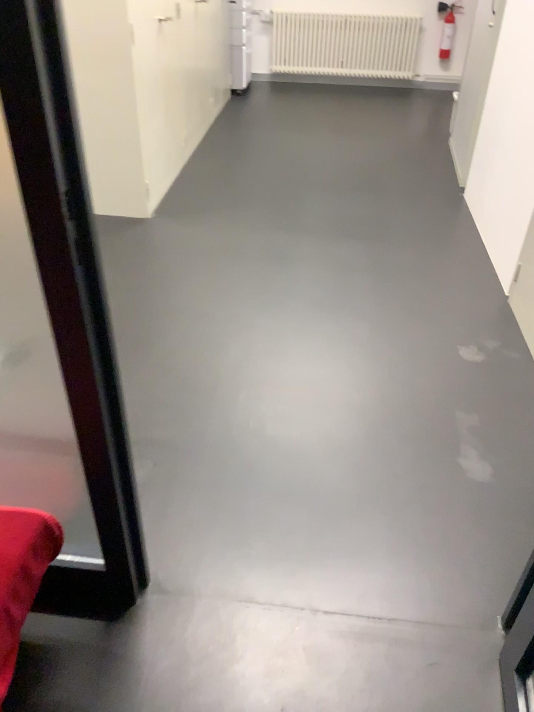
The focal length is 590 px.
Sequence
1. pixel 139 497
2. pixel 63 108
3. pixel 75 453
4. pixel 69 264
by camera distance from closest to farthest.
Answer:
1. pixel 63 108
2. pixel 69 264
3. pixel 75 453
4. pixel 139 497

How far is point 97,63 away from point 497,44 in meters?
2.06

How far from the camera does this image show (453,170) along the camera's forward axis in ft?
13.4

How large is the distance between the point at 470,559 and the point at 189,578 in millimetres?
761

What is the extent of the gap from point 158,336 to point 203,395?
0.43m

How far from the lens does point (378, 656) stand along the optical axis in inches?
55.3

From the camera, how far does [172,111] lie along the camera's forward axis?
4.01m

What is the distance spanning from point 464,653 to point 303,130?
14.2ft

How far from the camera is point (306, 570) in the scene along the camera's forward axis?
5.21 feet

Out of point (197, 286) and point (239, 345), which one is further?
point (197, 286)

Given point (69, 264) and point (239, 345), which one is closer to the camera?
point (69, 264)

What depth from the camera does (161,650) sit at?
55.1 inches

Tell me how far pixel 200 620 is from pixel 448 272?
2.13m

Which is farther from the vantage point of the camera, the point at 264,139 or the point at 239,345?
the point at 264,139

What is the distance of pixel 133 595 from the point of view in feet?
4.91

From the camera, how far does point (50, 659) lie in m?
1.38

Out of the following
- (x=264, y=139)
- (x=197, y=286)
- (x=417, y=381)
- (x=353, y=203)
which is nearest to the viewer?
(x=417, y=381)

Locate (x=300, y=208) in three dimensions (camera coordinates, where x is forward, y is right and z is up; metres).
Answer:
(3.59, 0.21, 0.84)

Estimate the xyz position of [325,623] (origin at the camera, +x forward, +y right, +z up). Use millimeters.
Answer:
(1463, 146, -675)

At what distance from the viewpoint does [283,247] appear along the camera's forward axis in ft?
10.3

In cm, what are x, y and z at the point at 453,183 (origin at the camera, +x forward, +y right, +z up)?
(398, 126, 110)

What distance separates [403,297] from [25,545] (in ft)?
6.61

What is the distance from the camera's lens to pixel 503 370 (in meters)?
2.34
